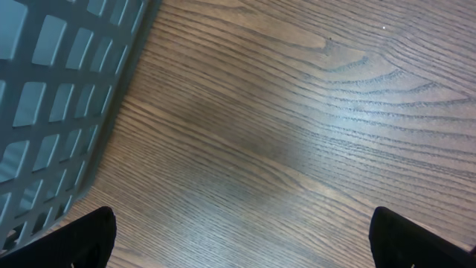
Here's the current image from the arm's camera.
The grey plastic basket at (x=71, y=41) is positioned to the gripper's left.
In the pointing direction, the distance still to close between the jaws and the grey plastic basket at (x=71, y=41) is 8.1 cm.
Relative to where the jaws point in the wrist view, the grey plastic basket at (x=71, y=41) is 5.9 cm up.
